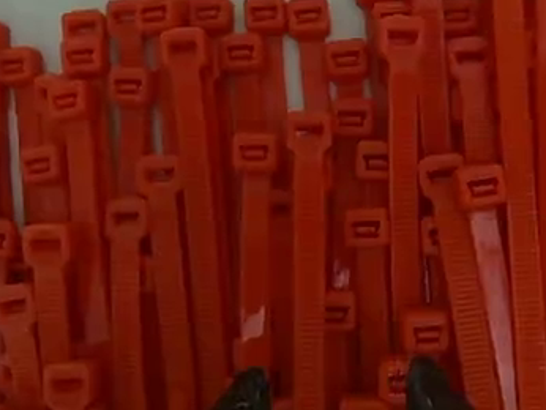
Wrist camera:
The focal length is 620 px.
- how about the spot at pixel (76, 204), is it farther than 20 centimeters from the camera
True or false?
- false
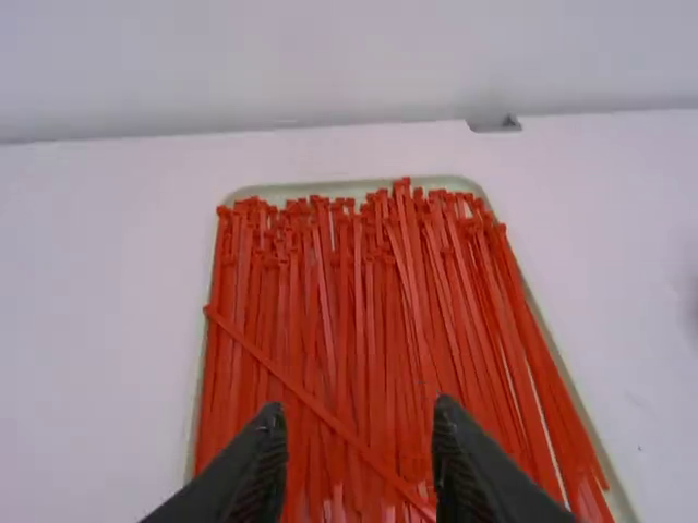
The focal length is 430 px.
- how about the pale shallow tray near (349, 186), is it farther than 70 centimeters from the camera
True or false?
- false
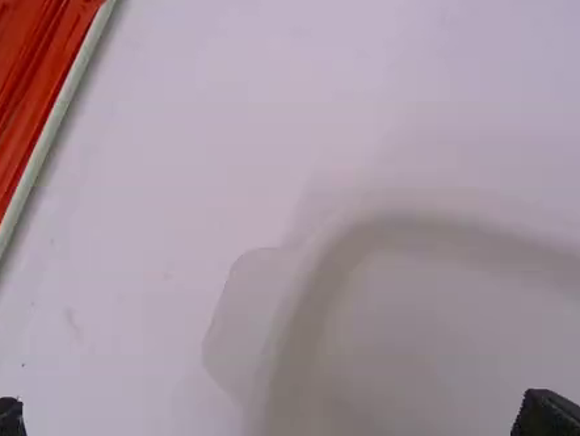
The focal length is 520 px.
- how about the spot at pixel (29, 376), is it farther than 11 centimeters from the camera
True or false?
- true
